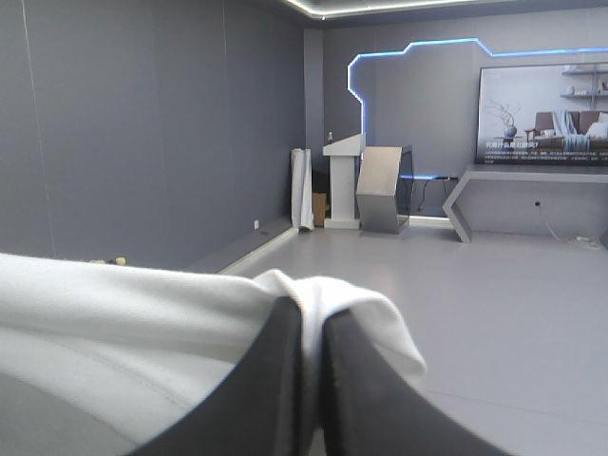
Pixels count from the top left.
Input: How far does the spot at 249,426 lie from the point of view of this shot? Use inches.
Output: roughly 2.6 in
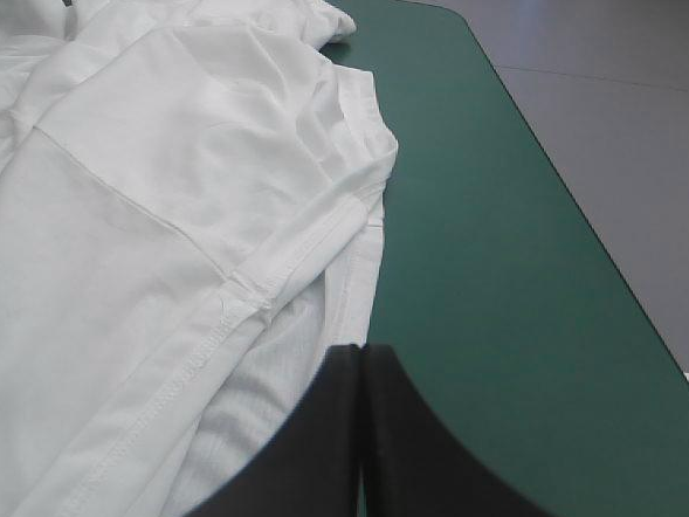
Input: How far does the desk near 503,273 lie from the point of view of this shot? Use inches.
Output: roughly 14.6 in
